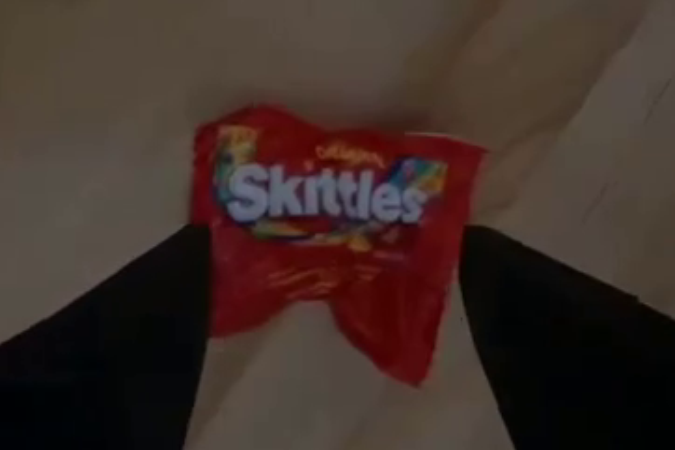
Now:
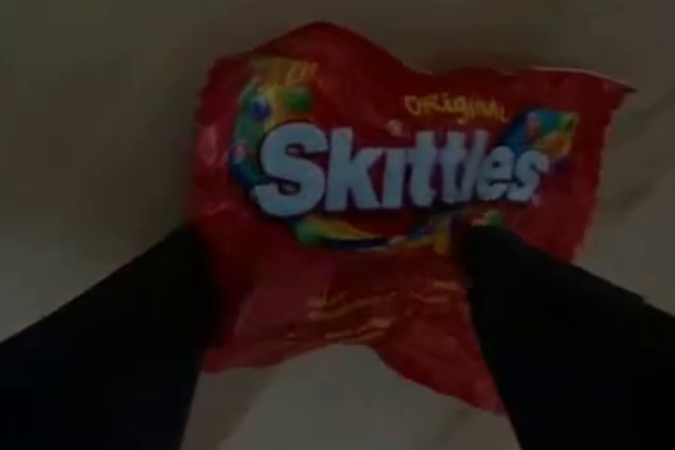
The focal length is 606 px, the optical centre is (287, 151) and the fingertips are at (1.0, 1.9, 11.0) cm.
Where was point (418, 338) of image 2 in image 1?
[357, 299]
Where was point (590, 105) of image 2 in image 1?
[454, 158]
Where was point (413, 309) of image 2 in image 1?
[351, 276]
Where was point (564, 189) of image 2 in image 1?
[442, 216]
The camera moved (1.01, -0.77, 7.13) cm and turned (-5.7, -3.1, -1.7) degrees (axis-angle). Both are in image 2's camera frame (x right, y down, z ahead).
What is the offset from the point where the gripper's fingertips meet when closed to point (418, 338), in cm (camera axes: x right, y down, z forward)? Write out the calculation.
Same point in image 1: (357, 299)
Lens distortion: small
Corrected for the turn = (357, 299) rotated by (5.7, 3.1, 1.7) degrees = (385, 240)
Disparity in y = 240 - 338 = -98 px
Pixels from centre = 240 - 151 = 89 px
Depth = (focal length · move down - pixels from centre · move ahead) / disparity = (606 · (-0.77) - 89 · 7.13) / (-98) = (-466.62 - 634.57) / (-98) = -1101.19 / (-98) = 11.2 cm
Right of the camera = (x - centre x) · depth / focal length = (418 - 287) · 11.2 / 606 = 2.4 cm
Down from the camera = (y - centre y) · depth / focal length = (338 - 151) · 11.2 / 606 = 3.5 cm
From the fingertips = (right, down, depth) - fingertips = (2.4, 3.5, 11.2) - (1.0, 1.9, 11.0) = (1.4, 1.6, 0.2) cm
If I closed now, would that point be between the fingertips? maybe
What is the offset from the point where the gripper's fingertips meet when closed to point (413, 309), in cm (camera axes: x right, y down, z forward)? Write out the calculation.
Same point in image 1: (351, 276)
Lens distortion: small
Corrected for the turn = (351, 276) rotated by (5.7, 3.1, 1.7) degrees = (380, 217)
Disparity in y = 217 - 309 = -92 px
Pixels from centre = 217 - 151 = 66 px
Depth = (focal length · move down - pixels from centre · move ahead) / disparity = (606 · (-0.77) - 66 · 7.13) / (-92) = (-466.62 - 470.58) / (-92) = -937.2 / (-92) = 10.2 cm
Right of the camera = (x - centre x) · depth / focal length = (413 - 287) · 10.2 / 606 = 2.1 cm
Down from the camera = (y - centre y) · depth / focal length = (309 - 151) · 10.2 / 606 = 2.7 cm
From the fingertips = (right, down, depth) - fingertips = (2.1, 2.7, 10.2) - (1.0, 1.9, 11.0) = (1.1, 0.8, -0.8) cm
If I closed now, would that point be between the fingertips? yes
